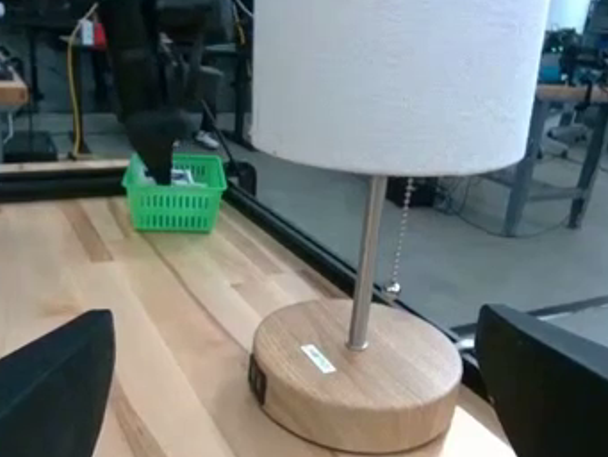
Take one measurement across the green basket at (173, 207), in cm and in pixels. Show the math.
Actual span: about 10.3 cm
Opposite edges: (127, 192), (221, 192)
Span in the image = 221 - 127 = 94 px
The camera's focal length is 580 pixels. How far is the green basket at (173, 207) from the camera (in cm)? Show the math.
Depth = focal length * actual span / span in the image = 580 * 10.3 / 94 = 63.6 cm
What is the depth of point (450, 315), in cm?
237.6
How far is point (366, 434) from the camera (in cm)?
33.6
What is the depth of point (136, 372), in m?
0.405
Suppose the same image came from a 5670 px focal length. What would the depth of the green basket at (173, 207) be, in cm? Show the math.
Depth = focal length * actual span / span in the image = 5670 * 10.3 / 94 = 621.3 cm
